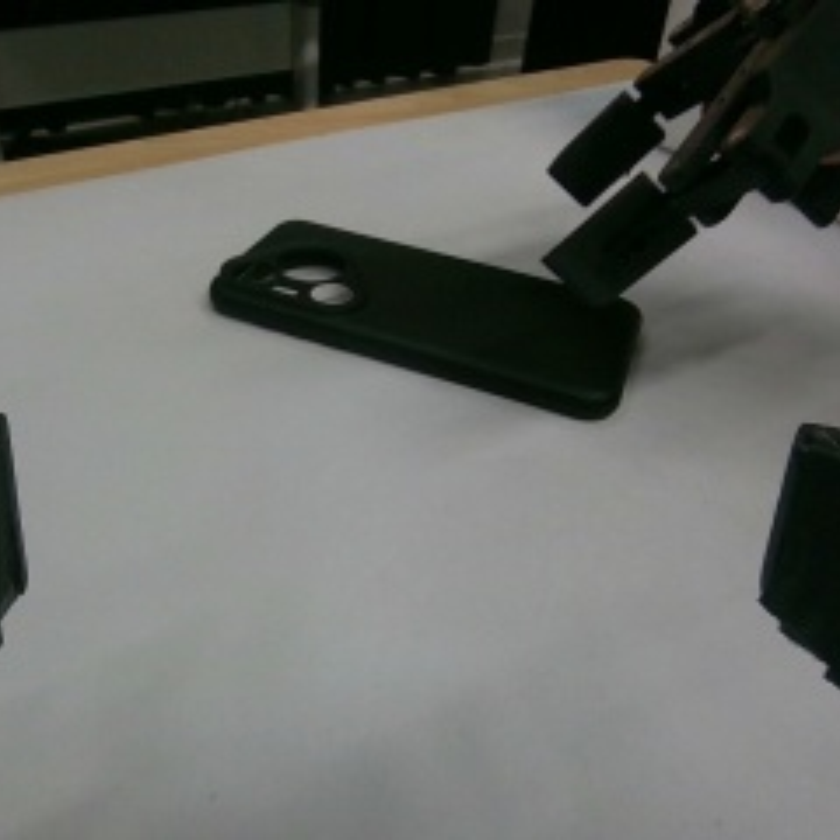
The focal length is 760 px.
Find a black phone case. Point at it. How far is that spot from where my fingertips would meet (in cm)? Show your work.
Where the fingertips would meet: at (386, 471), depth ≈ 11.4 cm
Black phone case: at (467, 323), depth ≈ 29.2 cm
Ahead = object depth − fingertip depth = 29.2 − 11.4 = 17.8 cm
Right of the fingertips ≈ 4.6 cm
Down from the fingertips ≈ -4.5 cm
Straight-line distance = √(ahead² + right² + down²) = √(17.8² + 4.6² + (-4.5)²) = 18.9 cm
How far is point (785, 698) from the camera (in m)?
0.186
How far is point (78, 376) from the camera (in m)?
0.274
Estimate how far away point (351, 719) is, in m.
0.178
